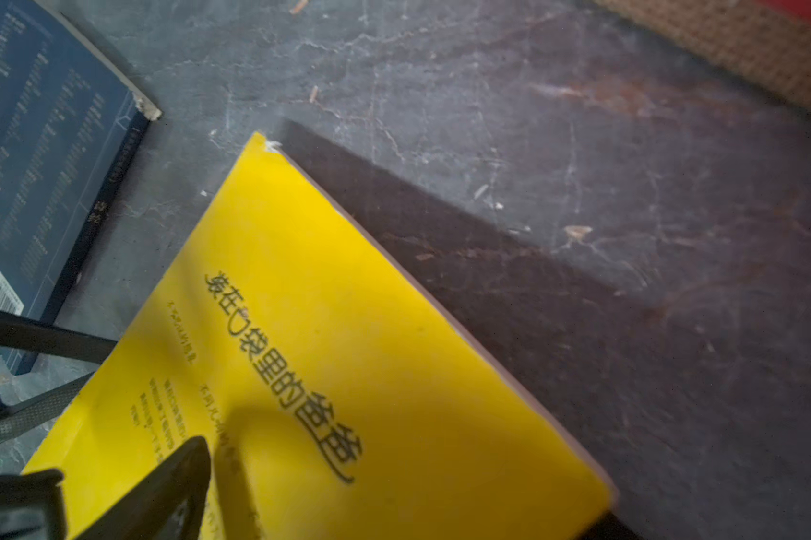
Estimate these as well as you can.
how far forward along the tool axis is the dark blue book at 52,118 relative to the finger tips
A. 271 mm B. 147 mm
B.

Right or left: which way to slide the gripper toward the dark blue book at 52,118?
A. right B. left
B.

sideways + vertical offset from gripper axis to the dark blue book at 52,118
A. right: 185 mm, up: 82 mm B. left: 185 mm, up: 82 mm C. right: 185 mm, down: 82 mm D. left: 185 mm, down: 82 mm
B.

